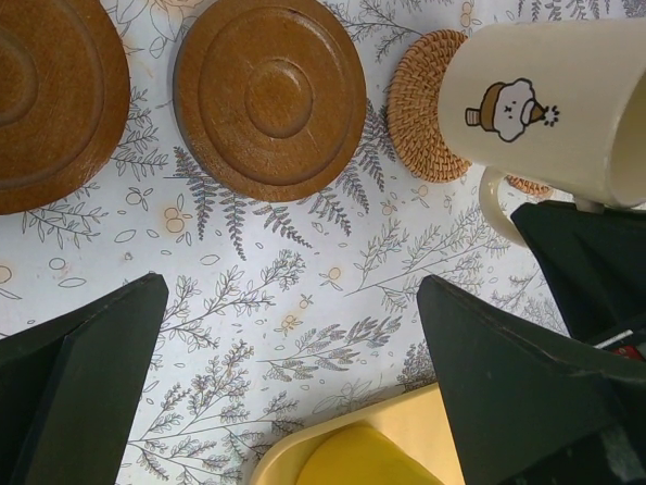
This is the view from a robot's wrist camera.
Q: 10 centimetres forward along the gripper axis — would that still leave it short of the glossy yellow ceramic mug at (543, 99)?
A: No
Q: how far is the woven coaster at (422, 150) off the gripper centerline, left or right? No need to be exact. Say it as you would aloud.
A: Right: nine centimetres
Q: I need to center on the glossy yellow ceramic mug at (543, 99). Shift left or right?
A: Right
